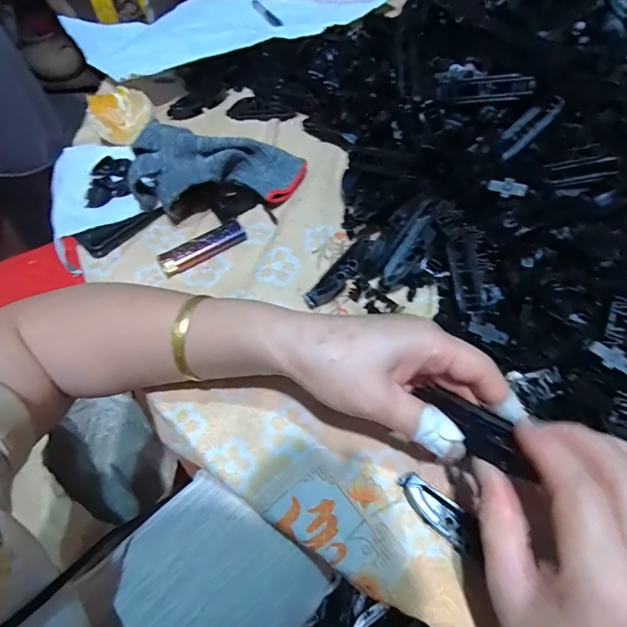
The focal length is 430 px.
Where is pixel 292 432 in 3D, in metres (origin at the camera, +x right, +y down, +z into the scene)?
(-0.015, 0.080, 0.289)

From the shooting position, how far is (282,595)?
29.9cm

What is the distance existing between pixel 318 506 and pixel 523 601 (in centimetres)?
11.8

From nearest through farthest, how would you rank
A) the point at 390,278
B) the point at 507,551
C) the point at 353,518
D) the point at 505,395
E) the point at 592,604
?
the point at 592,604 → the point at 507,551 → the point at 505,395 → the point at 353,518 → the point at 390,278

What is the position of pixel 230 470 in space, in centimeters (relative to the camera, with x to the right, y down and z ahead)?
(-5.5, 10.3, 27.9)

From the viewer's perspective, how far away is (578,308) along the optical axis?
0.306 m

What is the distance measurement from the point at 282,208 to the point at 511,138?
207 mm

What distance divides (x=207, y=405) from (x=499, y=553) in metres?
0.196

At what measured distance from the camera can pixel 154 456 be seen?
22.74 inches

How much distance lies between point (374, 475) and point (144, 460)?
434mm

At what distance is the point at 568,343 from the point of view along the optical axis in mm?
302

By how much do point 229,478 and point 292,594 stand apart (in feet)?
0.335

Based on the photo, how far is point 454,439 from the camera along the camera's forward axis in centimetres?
22.0

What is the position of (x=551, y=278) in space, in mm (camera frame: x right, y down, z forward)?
(174, -26, 316)

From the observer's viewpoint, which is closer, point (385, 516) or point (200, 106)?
point (385, 516)

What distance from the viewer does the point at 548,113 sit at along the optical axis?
0.359 m

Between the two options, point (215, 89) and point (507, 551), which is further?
point (215, 89)

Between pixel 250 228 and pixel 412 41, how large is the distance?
24.1 cm

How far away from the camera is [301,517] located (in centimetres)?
26.1

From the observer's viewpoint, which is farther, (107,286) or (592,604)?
(107,286)

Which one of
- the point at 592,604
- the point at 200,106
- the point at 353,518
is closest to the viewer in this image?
the point at 592,604

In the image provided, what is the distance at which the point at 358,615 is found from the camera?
2.535 feet

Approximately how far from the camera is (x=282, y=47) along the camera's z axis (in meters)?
0.521
